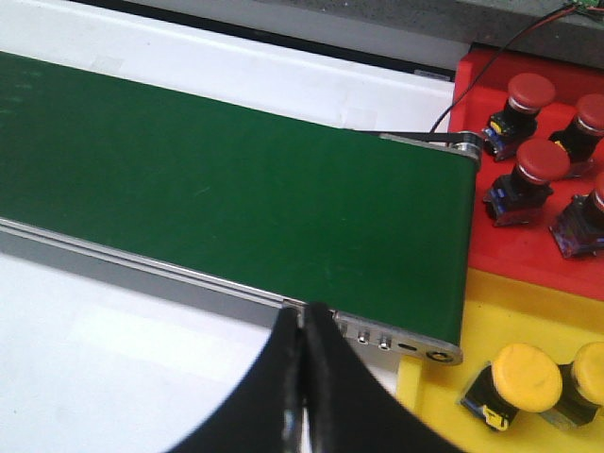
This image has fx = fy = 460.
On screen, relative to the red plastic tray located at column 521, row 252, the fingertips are lower.
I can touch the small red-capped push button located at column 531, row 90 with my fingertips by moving 18.8 centimeters to the right, 3.2 centimeters up and 30.4 centimeters forward.
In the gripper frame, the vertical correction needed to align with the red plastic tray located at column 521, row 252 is 9.5 centimeters down.
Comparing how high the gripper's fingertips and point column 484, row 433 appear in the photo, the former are higher.
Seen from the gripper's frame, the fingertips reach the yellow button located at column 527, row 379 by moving 12.3 centimeters to the right, 10.6 centimeters down and 11.5 centimeters forward.
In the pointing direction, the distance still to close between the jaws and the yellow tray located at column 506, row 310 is 21.7 centimeters.
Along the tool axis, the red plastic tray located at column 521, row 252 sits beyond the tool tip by 25.9 centimeters.
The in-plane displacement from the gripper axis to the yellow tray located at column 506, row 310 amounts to 15.6 centimeters to the right and 12.6 centimeters down.
